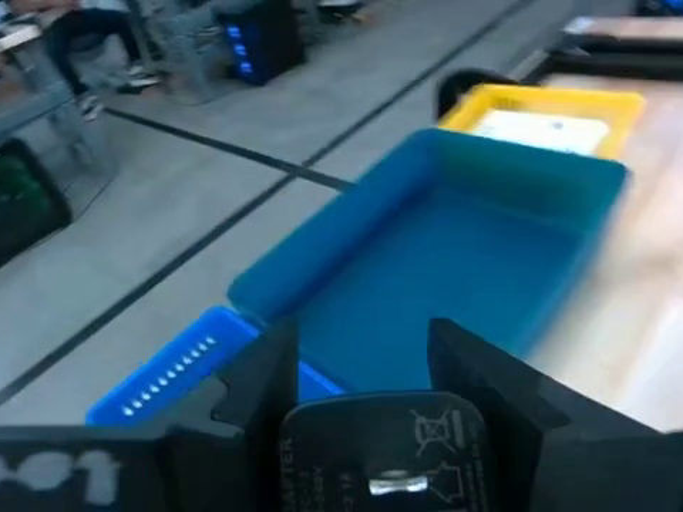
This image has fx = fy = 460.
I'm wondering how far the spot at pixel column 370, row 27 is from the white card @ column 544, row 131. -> Roughly 3717 mm
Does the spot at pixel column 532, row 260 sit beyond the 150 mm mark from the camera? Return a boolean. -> True
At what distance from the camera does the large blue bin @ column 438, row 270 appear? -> Roughly 392 mm
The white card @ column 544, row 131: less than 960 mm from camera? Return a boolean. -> True
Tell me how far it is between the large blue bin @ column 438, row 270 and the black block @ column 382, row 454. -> Roughly 334 mm
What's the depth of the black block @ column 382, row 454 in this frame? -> Roughly 67 mm
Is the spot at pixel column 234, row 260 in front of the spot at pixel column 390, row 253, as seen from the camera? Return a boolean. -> False
